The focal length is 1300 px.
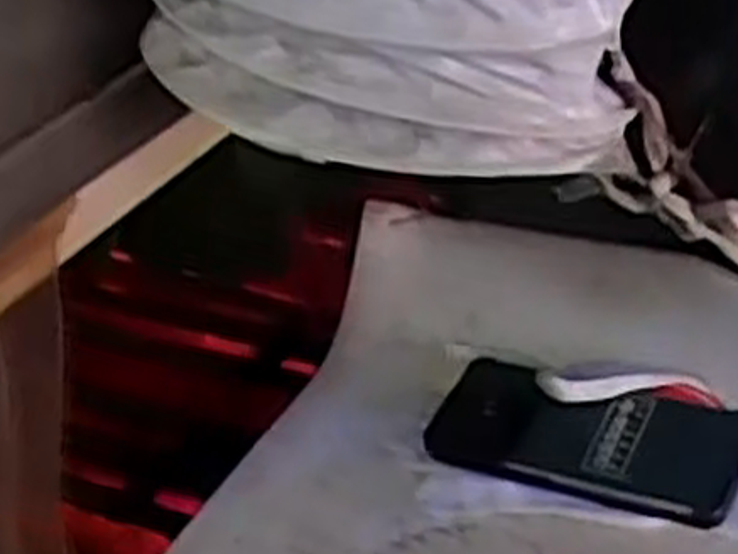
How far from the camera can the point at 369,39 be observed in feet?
1.635

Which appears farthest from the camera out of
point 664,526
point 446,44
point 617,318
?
point 617,318

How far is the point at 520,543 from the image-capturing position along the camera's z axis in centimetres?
65.8

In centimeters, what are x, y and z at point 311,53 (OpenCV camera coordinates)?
(-2.2, -8.6, 50.9)

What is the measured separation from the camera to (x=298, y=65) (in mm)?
513

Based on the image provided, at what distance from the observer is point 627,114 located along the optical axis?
585 mm

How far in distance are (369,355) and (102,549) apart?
0.643ft

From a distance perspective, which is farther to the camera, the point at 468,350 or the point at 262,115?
the point at 468,350

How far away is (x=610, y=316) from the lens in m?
0.750

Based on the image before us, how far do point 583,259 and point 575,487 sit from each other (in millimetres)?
154

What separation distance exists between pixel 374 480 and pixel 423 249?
16.0 cm

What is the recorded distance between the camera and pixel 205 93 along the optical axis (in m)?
0.547

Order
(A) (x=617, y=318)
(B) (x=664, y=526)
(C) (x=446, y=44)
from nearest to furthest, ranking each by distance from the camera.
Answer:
(C) (x=446, y=44), (B) (x=664, y=526), (A) (x=617, y=318)

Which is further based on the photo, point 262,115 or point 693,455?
point 693,455

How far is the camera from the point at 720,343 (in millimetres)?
699

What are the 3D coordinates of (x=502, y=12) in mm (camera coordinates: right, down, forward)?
(50, -99, 497)

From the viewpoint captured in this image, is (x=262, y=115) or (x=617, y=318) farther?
(x=617, y=318)

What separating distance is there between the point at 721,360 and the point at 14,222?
0.376 metres

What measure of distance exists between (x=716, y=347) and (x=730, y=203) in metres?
0.110

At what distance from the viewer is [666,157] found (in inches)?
24.23

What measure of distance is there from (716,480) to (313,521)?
0.691 feet

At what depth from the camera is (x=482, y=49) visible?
504 mm

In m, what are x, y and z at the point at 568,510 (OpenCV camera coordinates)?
(0.104, 0.121, 0.668)
